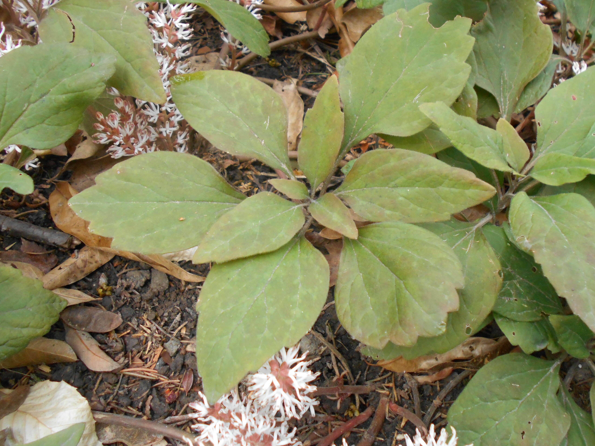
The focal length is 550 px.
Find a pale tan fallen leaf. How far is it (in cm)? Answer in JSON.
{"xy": [39, 354], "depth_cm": 26.8}
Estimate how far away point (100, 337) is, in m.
0.28
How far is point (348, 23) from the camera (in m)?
0.36
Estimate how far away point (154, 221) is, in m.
0.23
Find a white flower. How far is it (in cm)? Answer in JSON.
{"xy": [283, 384], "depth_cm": 22.0}
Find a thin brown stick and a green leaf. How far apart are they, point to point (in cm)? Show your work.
Thin brown stick: pixel (144, 426), depth ≈ 25.4 cm
Green leaf: pixel (155, 201), depth ≈ 23.7 cm
Gap across the image ≈ 10.4 cm
Depth gap = 25.4 − 23.7 = 1.7 cm
Straight-line distance = √(gap across the image² + depth gap²) = √(10.4² + 1.7²) = 10.5 cm
